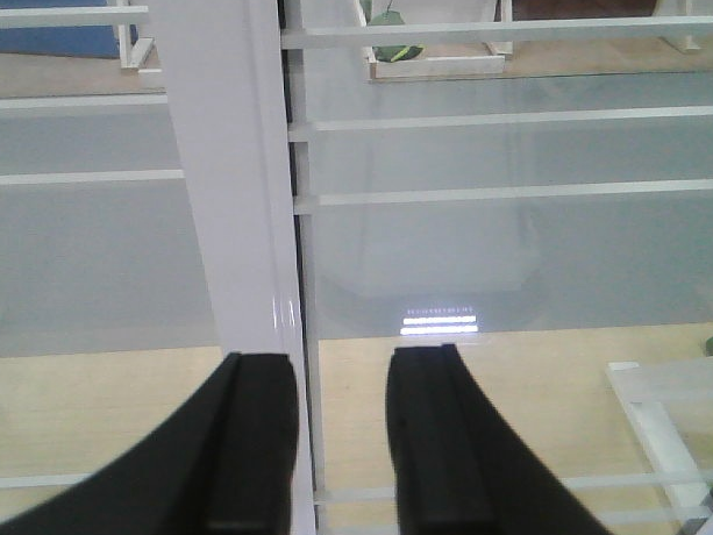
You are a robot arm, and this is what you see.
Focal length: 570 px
1. Which one's nearer, point (222,68) or point (256,315)?
point (222,68)
2. The white stile at (227,194) is how far from the camera (centimetres)? Digits only. Answer "N/A" if you can't see it.
41.6
3. In three-dimensional space, how far apart are point (49,127) and point (109,106) (centimetres)? Digits only.
4.8
